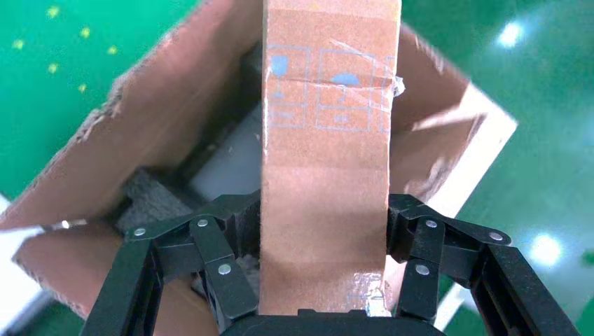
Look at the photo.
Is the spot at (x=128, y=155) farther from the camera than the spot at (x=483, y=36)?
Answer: no
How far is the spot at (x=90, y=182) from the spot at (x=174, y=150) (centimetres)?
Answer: About 14.3 cm.
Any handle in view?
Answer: no
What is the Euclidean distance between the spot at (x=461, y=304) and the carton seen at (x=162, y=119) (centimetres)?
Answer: It comes to 59.1 cm.
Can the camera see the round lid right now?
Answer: no
